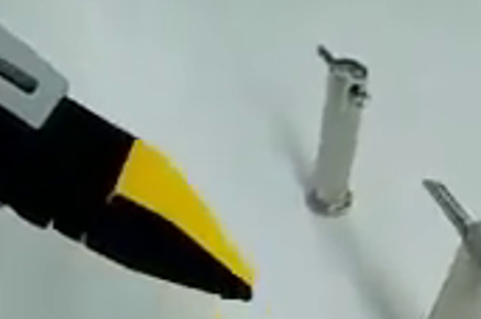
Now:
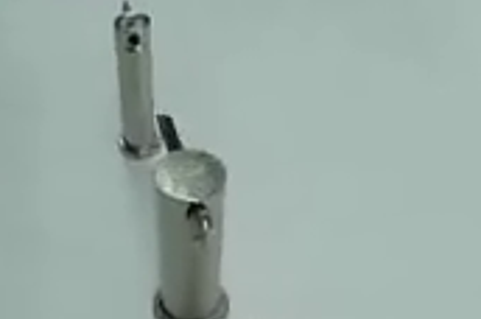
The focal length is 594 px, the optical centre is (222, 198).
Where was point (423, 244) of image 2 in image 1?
out of view
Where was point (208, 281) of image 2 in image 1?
out of view
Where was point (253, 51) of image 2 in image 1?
[401, 94]
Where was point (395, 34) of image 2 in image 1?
out of view
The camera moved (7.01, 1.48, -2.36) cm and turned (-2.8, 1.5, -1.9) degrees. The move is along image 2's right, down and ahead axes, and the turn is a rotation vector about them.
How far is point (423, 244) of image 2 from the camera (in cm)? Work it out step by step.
Same point in image 1: out of view, so can't triangulate
Estimated depth ≈ 22.9 cm
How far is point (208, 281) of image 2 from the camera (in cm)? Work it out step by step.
Same point in image 1: out of view, so can't triangulate
Estimated depth ≈ 17.9 cm
